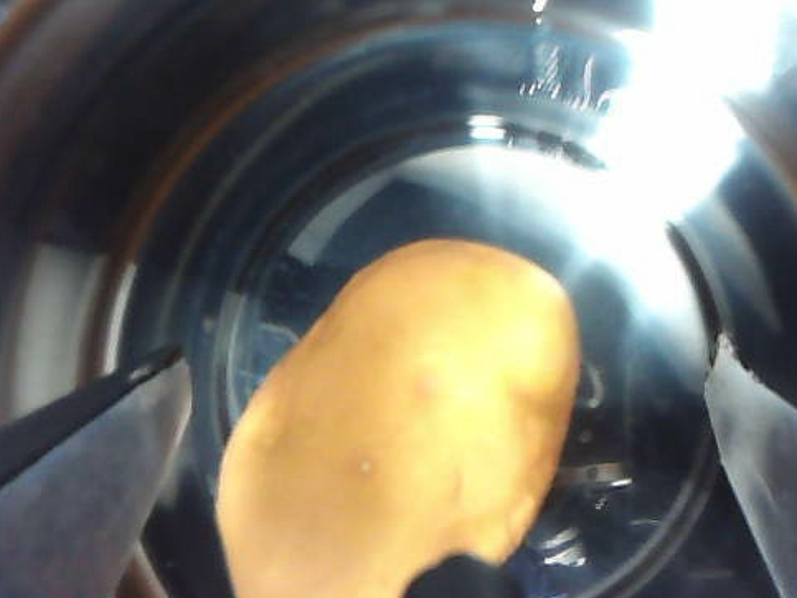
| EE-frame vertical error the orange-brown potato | 2 millimeters down |
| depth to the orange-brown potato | 131 millimeters |
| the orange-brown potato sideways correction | 5 millimeters to the left |
